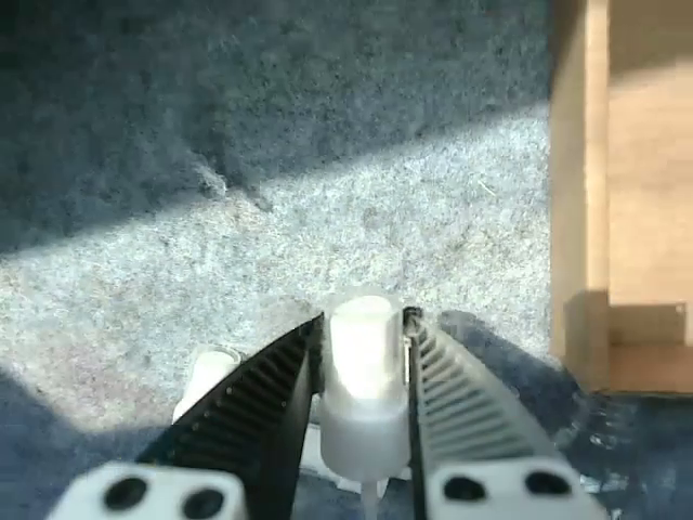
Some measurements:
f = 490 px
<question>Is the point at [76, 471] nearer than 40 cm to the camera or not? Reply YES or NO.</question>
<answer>YES.</answer>
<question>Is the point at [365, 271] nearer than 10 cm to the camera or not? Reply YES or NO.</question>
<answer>NO.</answer>
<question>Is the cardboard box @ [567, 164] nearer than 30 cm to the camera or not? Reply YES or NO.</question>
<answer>YES.</answer>
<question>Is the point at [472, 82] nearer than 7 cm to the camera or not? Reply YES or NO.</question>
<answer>NO.</answer>
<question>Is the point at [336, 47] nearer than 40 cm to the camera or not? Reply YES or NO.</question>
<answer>YES.</answer>
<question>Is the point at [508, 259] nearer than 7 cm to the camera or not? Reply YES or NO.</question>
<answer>NO.</answer>
